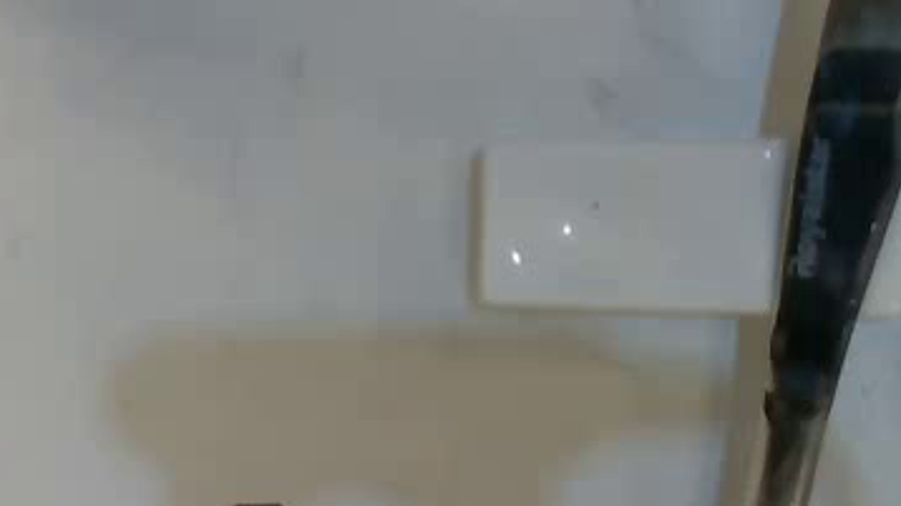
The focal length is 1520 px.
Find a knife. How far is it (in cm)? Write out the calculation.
Pixel: (841, 227)
Edge pixels: (785, 237), (879, 255)
Size in pixels = sqrt((879 - 785)**2 + (255 - 237)**2) = 96 px
Real size ~ 1.6 cm
Distance = focal length * real size / size in pixels = 1520 * 1.6 / 96 = 25.3 cm
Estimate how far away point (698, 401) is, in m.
0.282
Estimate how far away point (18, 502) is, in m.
0.311
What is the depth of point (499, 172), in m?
0.276
